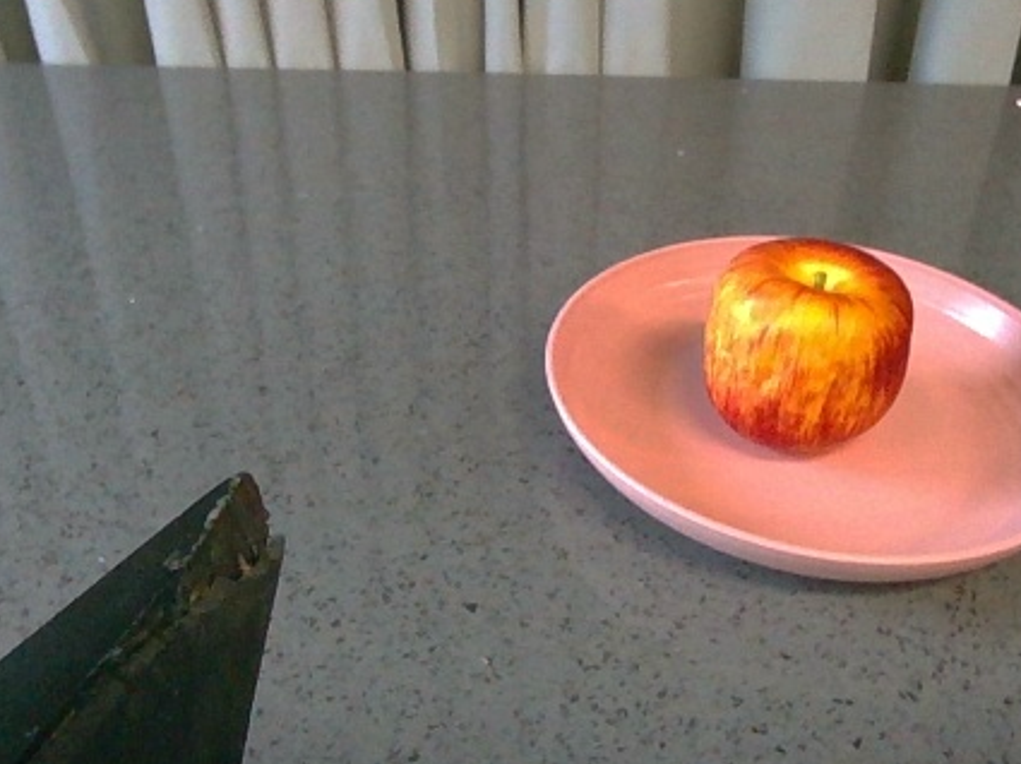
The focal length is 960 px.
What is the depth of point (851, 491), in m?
0.320
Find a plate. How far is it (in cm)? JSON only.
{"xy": [1000, 464], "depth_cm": 33.0}
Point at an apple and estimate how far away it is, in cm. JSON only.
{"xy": [808, 339], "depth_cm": 29.8}
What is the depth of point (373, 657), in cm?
26.4
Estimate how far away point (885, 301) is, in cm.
30.9
